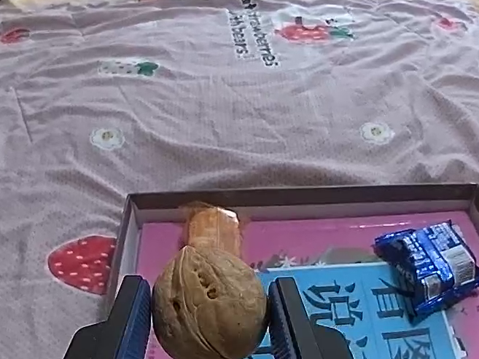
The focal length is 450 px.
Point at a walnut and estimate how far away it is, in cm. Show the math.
Pixel: (210, 306)
Edge pixels: (152, 304), (266, 313)
Size in pixels = √((266 − 152)² + (313 − 304)²) = 114 px
Actual size ≈ 3.0 cm
Depth = focal length × actual size / size in pixels = 450 × 3.0 / 114 = 11.8 cm
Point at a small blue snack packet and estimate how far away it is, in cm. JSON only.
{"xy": [432, 260], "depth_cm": 29.8}
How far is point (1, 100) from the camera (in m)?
0.512
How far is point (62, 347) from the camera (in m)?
0.283
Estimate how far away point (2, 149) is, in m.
0.442
